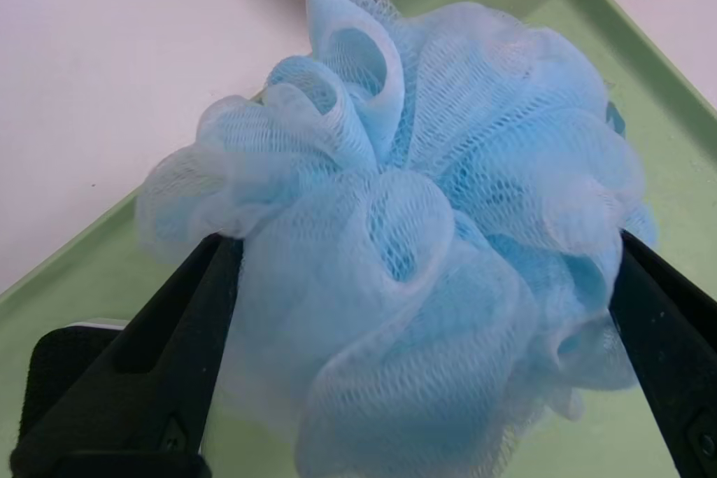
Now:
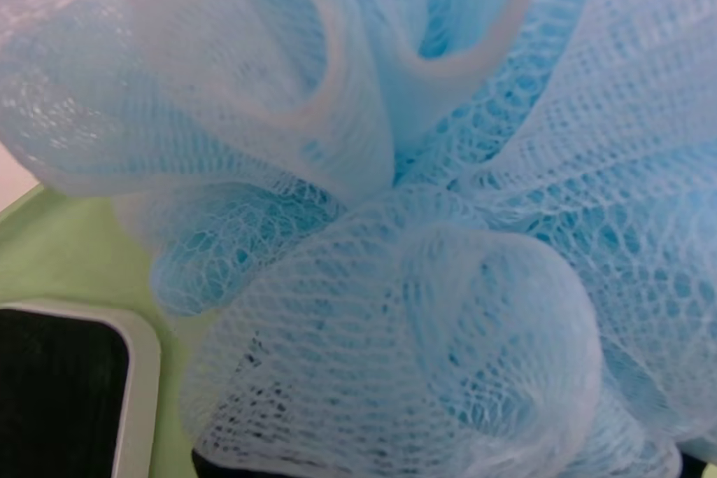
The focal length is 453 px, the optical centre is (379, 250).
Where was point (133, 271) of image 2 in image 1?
hidden
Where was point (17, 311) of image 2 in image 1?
[84, 331]
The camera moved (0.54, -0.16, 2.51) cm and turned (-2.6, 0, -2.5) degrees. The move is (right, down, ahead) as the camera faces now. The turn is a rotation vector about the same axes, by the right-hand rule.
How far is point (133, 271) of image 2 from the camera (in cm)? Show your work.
Match in image 1: hidden, so can't triangulate
Depth by eye ≈ 17.7 cm
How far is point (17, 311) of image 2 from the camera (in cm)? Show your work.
Match in image 1: (84, 331)
Lens distortion: small
Without the rotation = (84, 331) rotated by (2.6, 0, 2.5) degrees = (83, 297)
Shift in x = 83 − 17 = 66 px
Pixels from centre = 83 − 379 = -296 px
Depth = (focal length × move right − pixels from centre × move ahead) ÷ shift = (453 × 0.54 − (-296) × 2.51) ÷ 66 = (244.62 − (-742.96)) ÷ 66 = 987.58 ÷ 66 = 15.0 cm
